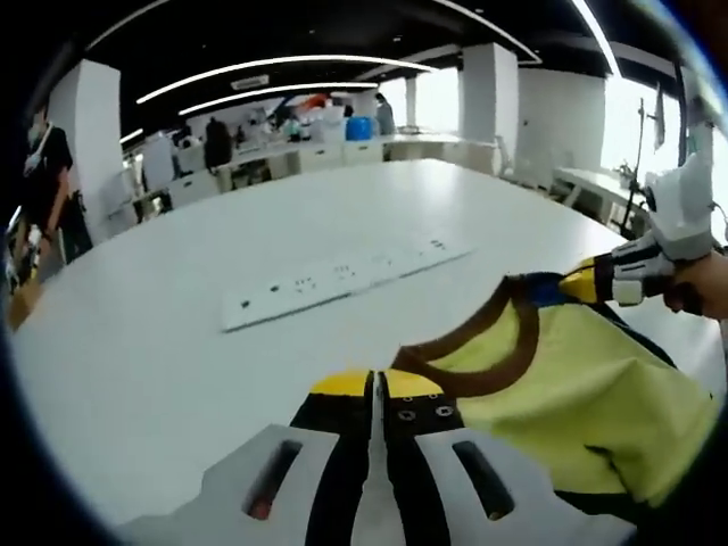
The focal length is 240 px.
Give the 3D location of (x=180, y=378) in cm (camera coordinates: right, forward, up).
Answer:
(-16.2, 13.7, -9.1)

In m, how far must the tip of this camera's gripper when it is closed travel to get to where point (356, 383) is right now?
0.030

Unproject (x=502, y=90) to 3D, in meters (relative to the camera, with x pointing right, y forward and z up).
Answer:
(1.964, 2.551, 2.738)

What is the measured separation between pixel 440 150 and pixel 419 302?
2.698 meters

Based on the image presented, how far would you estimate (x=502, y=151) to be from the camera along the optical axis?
105.84 inches

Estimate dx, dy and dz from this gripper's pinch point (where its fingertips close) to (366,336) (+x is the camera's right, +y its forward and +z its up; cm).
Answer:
(-0.3, 6.2, -0.3)

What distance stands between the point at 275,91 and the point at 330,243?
5.997 m

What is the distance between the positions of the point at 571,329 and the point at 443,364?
13.2 cm

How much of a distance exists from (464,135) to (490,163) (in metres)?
1.151

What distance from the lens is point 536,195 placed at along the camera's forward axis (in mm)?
528

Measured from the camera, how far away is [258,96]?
4.023 metres

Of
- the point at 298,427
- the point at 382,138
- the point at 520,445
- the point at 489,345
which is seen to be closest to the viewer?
the point at 298,427

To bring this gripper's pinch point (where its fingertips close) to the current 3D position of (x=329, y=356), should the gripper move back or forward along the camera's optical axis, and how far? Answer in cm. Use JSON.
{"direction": "forward", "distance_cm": 4.5}

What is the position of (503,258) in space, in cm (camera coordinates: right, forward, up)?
(16.2, 27.4, 1.3)

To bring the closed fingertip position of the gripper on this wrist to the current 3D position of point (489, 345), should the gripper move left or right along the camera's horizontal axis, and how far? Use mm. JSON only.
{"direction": "right", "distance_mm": 92}

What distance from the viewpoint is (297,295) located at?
0.226m

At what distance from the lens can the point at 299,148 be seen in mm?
1847

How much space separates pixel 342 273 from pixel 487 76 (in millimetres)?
4114

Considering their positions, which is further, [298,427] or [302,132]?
[302,132]

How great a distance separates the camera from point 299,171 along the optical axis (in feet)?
6.269

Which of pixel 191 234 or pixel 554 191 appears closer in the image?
pixel 191 234

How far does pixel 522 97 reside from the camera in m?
2.814

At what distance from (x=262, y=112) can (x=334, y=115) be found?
3.969 metres

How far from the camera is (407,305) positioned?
21.4 cm

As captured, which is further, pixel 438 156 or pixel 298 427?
pixel 438 156

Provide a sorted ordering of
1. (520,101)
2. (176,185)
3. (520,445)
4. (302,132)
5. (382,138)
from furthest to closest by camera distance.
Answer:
(302,132)
(520,101)
(382,138)
(176,185)
(520,445)

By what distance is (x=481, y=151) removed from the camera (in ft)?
8.447
